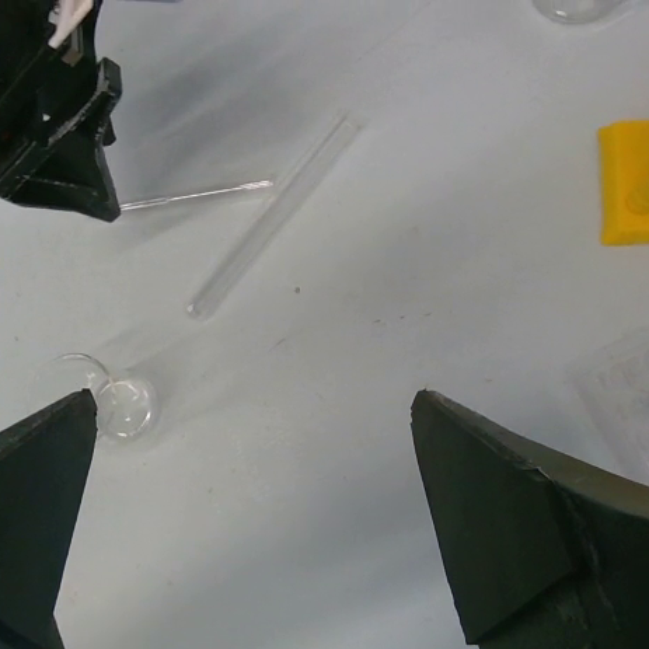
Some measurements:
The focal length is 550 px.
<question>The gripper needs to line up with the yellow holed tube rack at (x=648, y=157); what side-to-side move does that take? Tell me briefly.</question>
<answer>Approximately 236 mm to the right.</answer>
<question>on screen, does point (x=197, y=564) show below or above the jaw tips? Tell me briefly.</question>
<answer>In the 2D image, point (x=197, y=564) is below the jaw tips.</answer>
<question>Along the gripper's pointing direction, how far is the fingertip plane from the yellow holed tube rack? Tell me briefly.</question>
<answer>208 mm.</answer>
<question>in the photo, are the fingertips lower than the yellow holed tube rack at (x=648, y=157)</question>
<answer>Yes.</answer>
